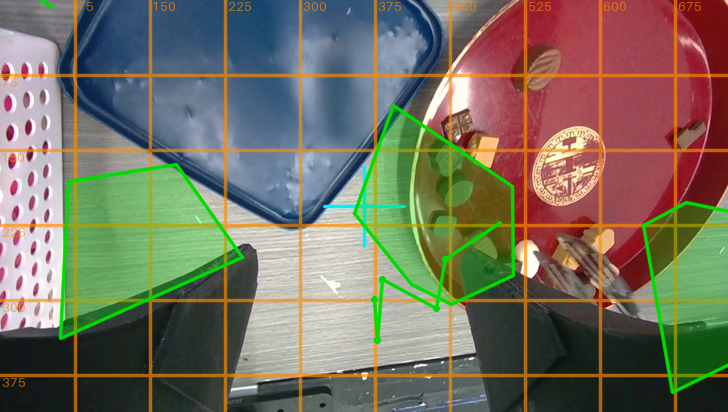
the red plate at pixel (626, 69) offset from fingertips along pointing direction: 19.6 centimetres
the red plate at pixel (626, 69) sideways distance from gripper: Right: 21.7 centimetres
